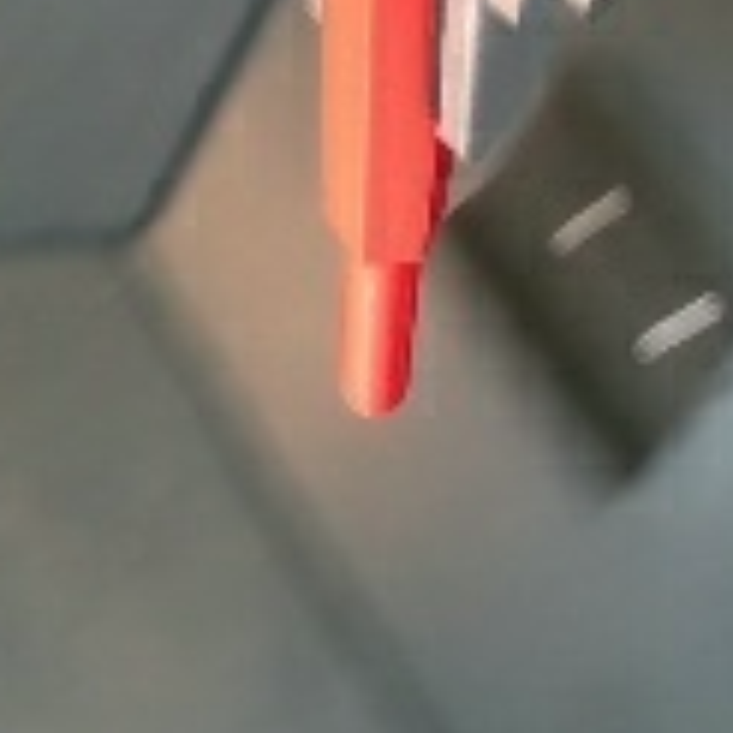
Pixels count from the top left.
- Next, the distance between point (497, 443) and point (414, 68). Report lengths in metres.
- roughly 0.325 m
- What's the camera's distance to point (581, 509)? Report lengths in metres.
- Around 0.430 m.
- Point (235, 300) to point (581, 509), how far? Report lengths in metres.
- I get 0.206 m.
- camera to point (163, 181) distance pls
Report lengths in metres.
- Depth: 0.538 m.
